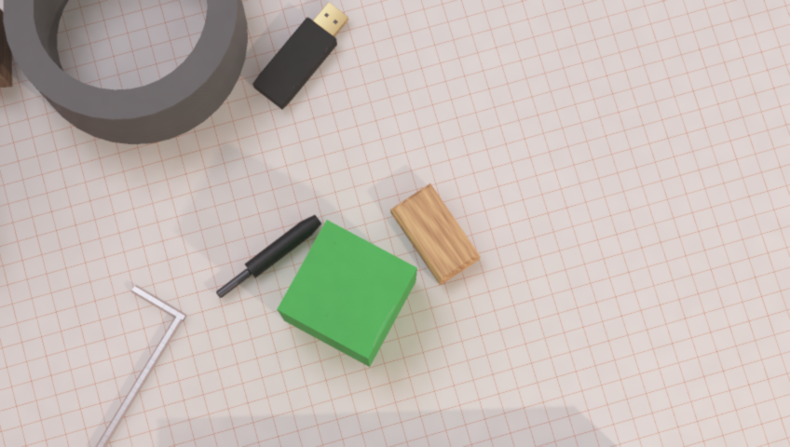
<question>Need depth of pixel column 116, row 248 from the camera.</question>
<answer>27.6 inches</answer>
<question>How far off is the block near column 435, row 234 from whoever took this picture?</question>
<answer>27.2 inches</answer>
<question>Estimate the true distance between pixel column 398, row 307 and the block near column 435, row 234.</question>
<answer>1.6 inches</answer>
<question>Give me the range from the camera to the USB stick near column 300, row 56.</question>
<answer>27.9 inches</answer>
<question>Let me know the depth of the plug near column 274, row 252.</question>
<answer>27.3 inches</answer>
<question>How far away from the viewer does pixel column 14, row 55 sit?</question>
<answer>26.3 inches</answer>
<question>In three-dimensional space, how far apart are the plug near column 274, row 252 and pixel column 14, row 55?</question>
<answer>5.6 inches</answer>
